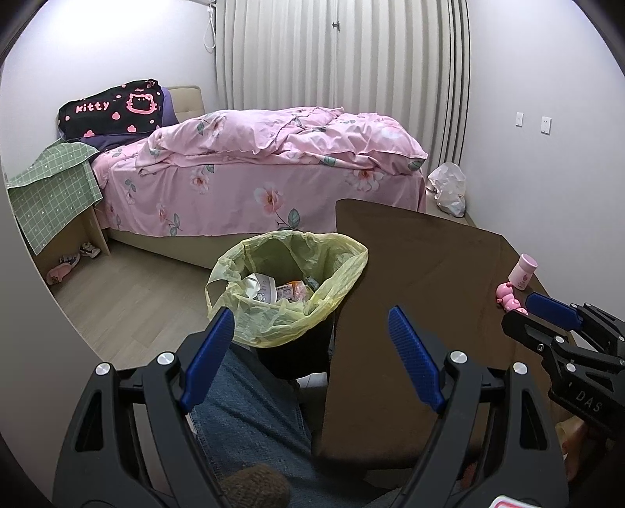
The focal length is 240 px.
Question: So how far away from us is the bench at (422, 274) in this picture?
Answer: approximately 39 centimetres

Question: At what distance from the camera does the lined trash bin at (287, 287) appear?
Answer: approximately 50 centimetres

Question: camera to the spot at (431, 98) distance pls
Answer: approximately 175 centimetres

